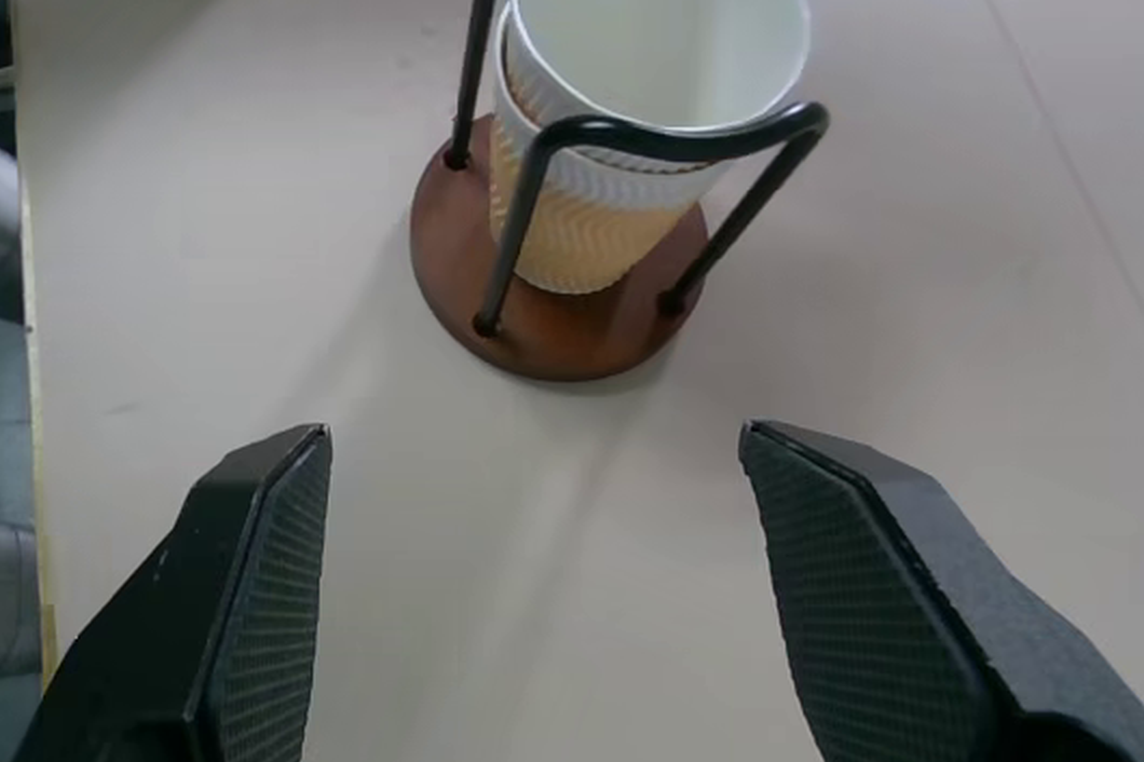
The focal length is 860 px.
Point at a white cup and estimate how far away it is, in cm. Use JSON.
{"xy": [657, 7], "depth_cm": 23.3}
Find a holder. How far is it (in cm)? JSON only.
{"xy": [527, 331], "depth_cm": 28.6}
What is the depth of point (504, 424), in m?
0.285
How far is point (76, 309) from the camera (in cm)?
28.1
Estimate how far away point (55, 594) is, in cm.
25.4
